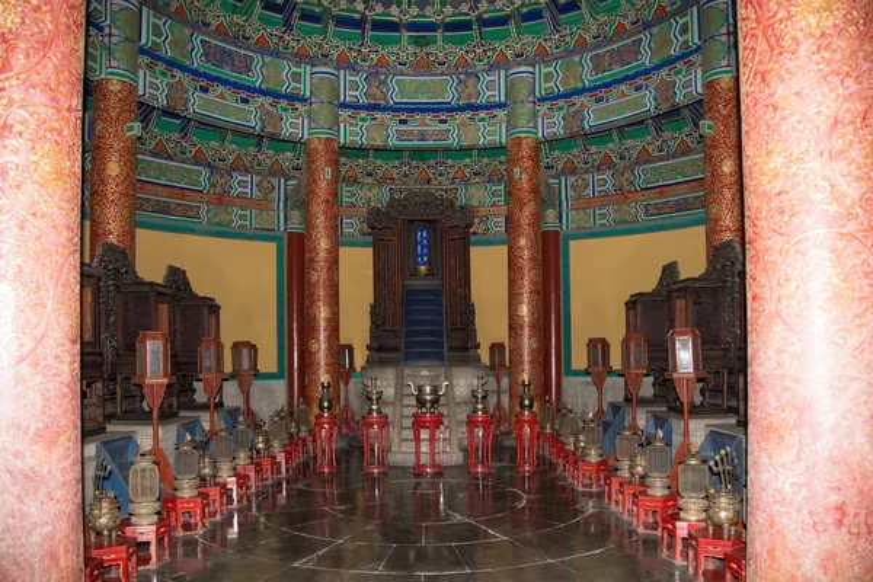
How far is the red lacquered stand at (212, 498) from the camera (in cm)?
642.2
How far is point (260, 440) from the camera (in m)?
8.23
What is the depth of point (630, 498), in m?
6.32
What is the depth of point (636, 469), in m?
6.22
